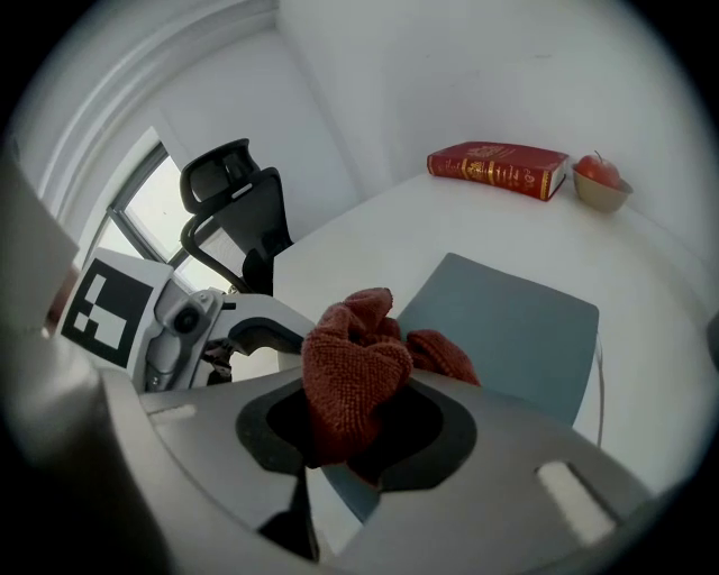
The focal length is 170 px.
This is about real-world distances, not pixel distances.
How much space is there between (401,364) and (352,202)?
141.6cm

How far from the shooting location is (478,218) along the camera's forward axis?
206 millimetres

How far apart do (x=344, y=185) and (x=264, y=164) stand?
602 millimetres

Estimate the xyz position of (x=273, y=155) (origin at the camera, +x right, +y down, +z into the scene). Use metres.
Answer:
(-0.592, -0.879, 0.923)

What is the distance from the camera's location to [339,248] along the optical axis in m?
0.28

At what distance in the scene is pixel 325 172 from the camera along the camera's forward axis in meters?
1.11

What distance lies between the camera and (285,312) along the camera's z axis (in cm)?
13.2

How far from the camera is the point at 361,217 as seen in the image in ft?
1.10

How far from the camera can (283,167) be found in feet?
3.26

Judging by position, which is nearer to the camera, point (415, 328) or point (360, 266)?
point (415, 328)

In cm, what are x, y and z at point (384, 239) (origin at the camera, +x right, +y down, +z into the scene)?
(3.8, -6.7, 25.2)

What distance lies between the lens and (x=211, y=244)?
47.14 inches

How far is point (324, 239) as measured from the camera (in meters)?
0.33

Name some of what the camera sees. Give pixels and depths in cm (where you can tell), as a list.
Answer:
- notebook (506, 326): 10.2 cm
- cloth (354, 371)

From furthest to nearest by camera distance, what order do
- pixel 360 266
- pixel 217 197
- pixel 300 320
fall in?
pixel 217 197 > pixel 360 266 > pixel 300 320

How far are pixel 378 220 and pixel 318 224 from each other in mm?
1145

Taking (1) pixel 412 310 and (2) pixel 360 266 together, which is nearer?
(1) pixel 412 310

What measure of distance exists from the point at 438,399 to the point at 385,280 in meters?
0.15
